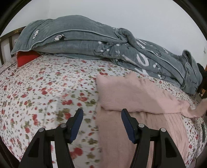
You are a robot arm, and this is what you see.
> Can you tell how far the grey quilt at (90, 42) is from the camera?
15.0 inches.
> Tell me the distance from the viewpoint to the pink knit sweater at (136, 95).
10.2 inches.
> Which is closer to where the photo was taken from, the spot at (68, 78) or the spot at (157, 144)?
The spot at (157, 144).
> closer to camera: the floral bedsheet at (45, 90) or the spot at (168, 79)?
The floral bedsheet at (45, 90).
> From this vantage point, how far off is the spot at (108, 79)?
11.6 inches.
